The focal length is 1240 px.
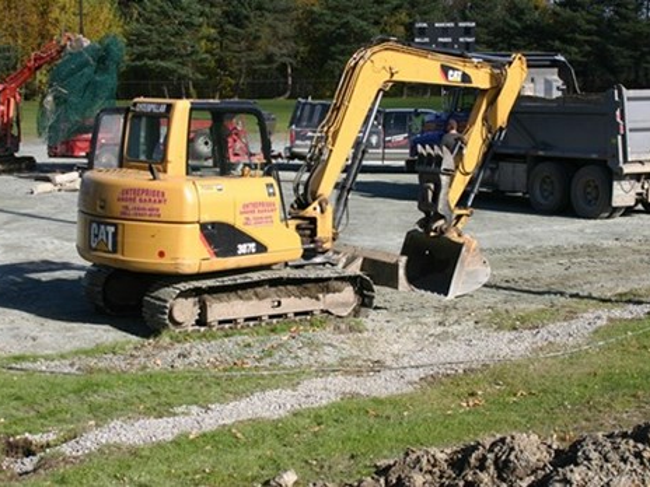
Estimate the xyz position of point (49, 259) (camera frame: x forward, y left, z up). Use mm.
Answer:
(17687, 3896, -228)

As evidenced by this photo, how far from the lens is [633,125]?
21573mm

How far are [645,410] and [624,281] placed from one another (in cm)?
637

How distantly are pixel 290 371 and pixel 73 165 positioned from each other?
23889 millimetres

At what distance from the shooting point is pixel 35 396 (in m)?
10.1

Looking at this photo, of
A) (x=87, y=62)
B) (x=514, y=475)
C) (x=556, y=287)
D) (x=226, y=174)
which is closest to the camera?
(x=514, y=475)

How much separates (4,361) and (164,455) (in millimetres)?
3608

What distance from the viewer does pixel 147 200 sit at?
40.6ft

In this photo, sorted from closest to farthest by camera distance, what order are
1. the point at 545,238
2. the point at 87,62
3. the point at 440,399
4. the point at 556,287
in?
the point at 440,399
the point at 556,287
the point at 545,238
the point at 87,62

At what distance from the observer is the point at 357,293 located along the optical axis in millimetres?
13706

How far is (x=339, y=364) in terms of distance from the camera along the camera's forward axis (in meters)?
11.5

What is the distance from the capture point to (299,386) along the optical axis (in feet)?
34.4

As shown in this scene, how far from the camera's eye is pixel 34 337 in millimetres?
12802

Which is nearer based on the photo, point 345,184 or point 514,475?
point 514,475

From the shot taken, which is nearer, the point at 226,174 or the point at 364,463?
the point at 364,463

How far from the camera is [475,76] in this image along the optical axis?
606 inches

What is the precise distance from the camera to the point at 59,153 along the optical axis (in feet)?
109

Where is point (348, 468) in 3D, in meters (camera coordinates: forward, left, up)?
(8.15, -0.15, -1.47)

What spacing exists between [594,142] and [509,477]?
15.8m

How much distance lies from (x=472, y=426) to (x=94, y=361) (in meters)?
4.16

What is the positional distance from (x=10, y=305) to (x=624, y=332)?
6971 mm

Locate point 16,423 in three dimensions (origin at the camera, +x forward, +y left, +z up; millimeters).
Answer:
(9476, 2341, -1365)

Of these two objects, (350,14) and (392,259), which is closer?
(392,259)
